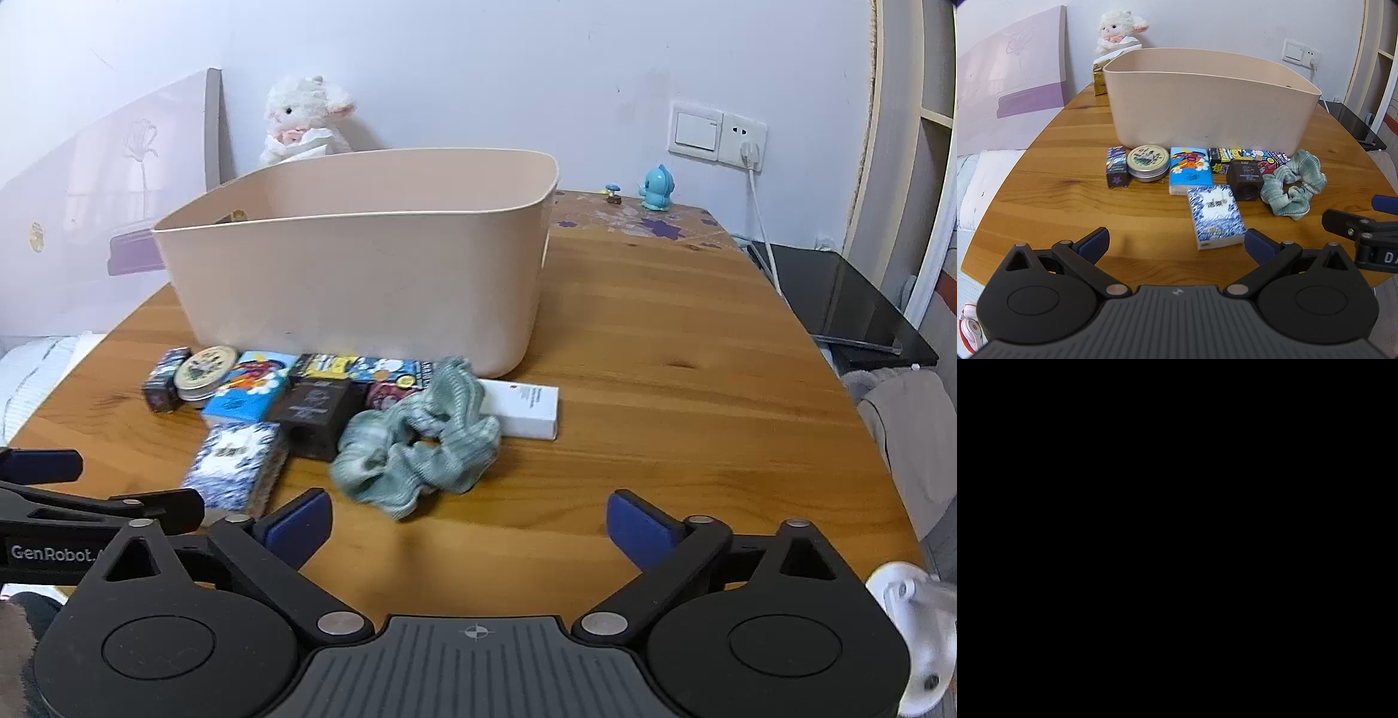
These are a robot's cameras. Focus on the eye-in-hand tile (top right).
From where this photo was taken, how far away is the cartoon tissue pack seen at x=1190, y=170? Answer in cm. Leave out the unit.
23
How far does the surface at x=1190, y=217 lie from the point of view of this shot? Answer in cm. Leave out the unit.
21
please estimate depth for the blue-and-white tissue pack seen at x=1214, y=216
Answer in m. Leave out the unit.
0.18
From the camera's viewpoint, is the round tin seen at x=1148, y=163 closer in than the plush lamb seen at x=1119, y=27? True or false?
True
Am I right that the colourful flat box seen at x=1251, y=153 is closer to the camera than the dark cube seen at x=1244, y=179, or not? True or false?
False
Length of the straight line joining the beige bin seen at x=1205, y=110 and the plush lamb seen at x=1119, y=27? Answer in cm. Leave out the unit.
46
